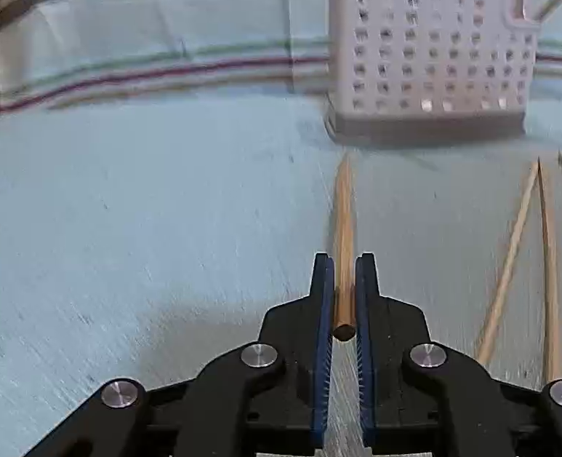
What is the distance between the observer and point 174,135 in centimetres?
37.7

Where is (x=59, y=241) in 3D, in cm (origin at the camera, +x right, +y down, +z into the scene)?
(-13.7, 1.2, 25.3)

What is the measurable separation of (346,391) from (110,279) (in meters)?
0.133

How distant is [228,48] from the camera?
0.518m

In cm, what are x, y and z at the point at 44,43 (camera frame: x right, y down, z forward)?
(-32.5, -22.8, 50.3)

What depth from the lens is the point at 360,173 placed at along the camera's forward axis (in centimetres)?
30.8

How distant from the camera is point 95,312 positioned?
0.205m

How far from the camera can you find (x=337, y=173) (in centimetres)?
29.8

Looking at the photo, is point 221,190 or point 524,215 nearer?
point 524,215

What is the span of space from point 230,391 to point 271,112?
0.368 m

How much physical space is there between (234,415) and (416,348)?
3.5cm

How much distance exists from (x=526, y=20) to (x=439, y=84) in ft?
0.321

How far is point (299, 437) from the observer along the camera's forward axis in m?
0.067

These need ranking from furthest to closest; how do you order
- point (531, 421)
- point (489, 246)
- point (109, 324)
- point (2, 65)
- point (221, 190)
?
1. point (2, 65)
2. point (221, 190)
3. point (489, 246)
4. point (109, 324)
5. point (531, 421)

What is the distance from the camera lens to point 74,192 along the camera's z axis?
0.989ft

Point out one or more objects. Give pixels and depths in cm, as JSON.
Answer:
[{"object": "perforated white holder", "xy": [428, 52], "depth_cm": 31.4}, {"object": "pale table", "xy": [54, 269], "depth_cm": 23.1}]

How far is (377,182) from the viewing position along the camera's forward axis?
0.299 metres

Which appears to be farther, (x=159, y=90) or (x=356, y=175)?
(x=159, y=90)
